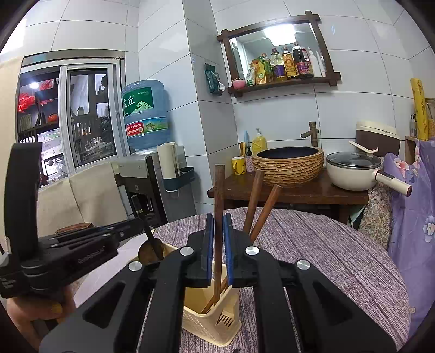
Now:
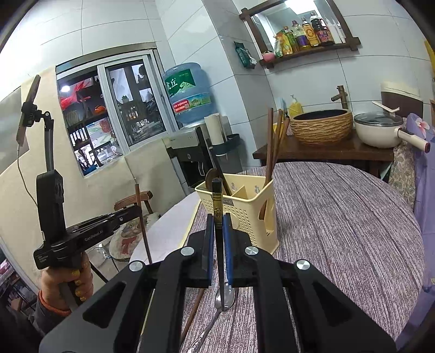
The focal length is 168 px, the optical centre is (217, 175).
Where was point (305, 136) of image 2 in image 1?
[269, 177]
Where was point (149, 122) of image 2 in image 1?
[100, 142]
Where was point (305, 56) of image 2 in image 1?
[279, 87]
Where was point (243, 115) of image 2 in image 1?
[201, 147]
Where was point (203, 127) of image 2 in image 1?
[155, 157]
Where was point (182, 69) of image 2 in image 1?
[143, 86]
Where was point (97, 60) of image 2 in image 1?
[62, 60]
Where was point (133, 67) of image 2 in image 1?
[96, 76]
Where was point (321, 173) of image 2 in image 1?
[288, 225]
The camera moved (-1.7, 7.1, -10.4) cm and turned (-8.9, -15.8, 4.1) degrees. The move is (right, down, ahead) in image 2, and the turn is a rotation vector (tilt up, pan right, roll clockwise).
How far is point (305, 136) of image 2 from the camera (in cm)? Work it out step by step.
Same point in image 1: (269, 177)
Lens distortion: too large to triangulate
Depth: about 74.2 cm
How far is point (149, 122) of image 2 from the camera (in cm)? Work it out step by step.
Same point in image 1: (100, 142)
Lens distortion: too large to triangulate
Depth: about 110.8 cm
